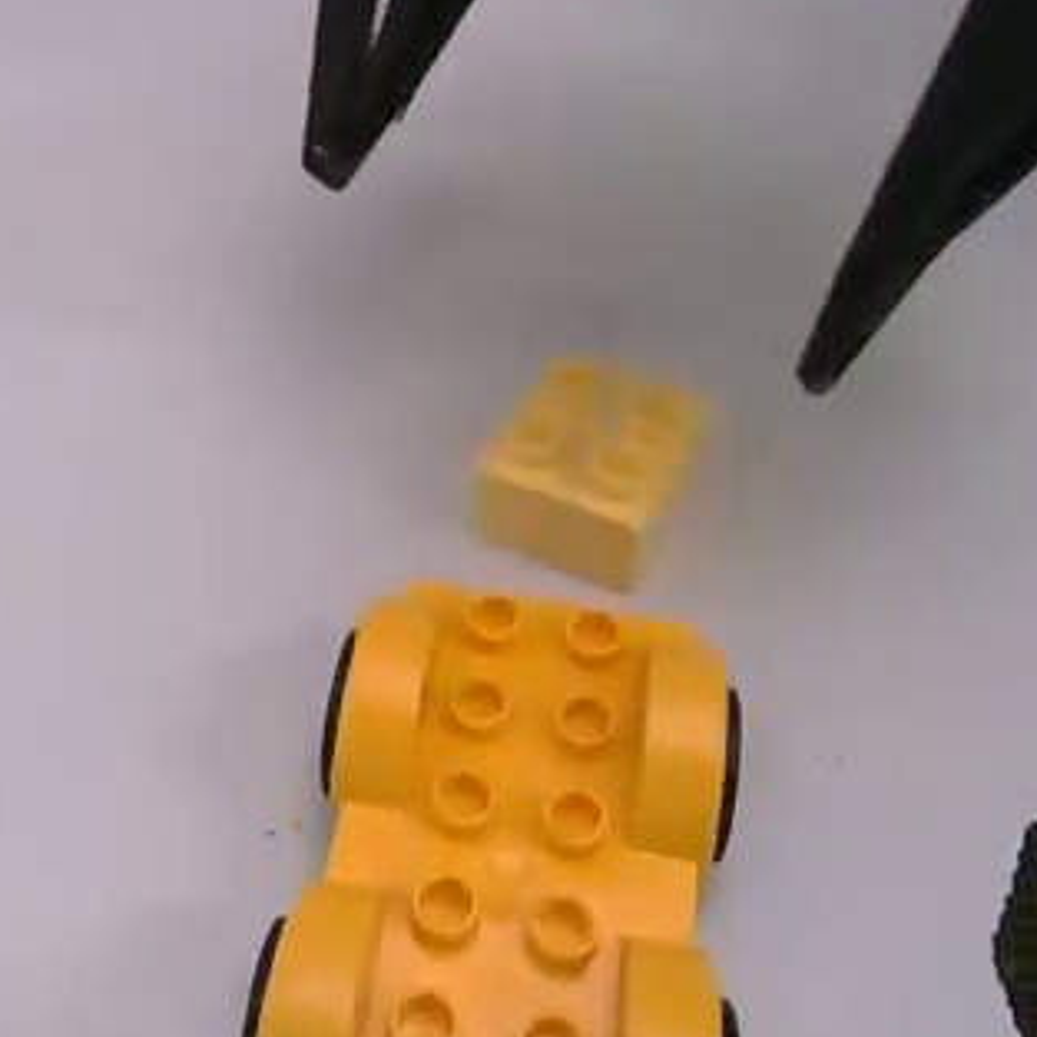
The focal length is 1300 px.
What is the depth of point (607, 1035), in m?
0.164
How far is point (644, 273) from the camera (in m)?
0.306
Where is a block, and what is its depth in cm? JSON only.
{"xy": [591, 468], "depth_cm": 23.7}
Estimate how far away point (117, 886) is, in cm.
20.2
